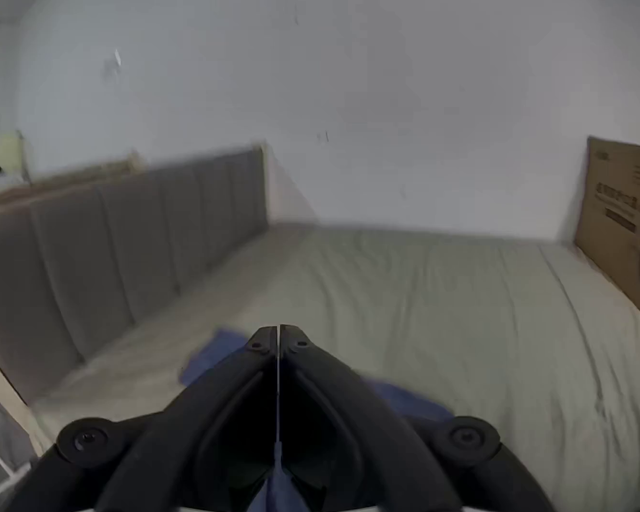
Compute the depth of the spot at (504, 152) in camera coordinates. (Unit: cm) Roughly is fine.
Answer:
91 cm.
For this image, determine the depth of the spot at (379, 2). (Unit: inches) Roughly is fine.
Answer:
30 in.
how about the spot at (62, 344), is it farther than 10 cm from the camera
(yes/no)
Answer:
Yes.
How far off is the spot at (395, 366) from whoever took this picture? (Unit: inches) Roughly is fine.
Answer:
19 in.
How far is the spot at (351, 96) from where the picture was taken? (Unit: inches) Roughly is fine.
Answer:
38 in.
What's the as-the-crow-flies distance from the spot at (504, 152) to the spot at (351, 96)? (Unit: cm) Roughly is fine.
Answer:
68 cm.
